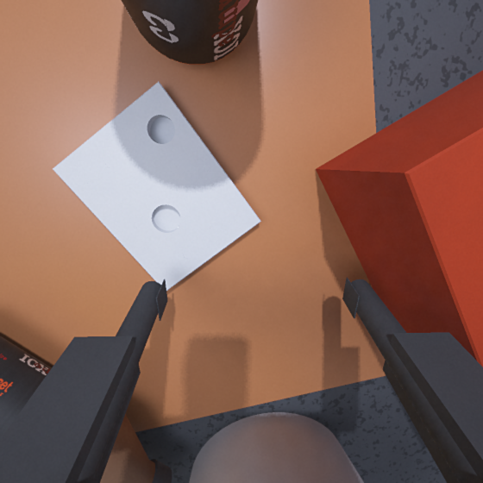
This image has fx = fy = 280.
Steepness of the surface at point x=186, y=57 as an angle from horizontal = 90 deg
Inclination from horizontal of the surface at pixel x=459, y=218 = 0 deg
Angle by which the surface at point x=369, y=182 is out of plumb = 0 deg
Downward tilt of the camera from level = 74 deg
